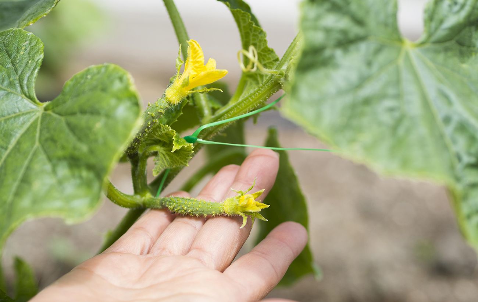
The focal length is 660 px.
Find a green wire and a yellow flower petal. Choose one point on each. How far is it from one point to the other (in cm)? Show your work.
Green wire: at (232, 119), depth ≈ 41.9 cm
Yellow flower petal: at (193, 74), depth ≈ 39.3 cm
Offset in the image plane ≈ 3.4 cm
Depth offset = 41.9 − 39.3 = 2.6 cm
Total distance = √(offset in the image plane² + depth offset²) = √(3.4² + 2.6²) = 4.3 cm
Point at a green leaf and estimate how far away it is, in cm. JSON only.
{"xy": [288, 211], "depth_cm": 53.1}
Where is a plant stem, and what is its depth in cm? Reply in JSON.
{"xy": [220, 115], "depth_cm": 43.0}
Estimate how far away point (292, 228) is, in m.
0.47
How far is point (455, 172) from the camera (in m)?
0.33
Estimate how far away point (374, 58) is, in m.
0.34
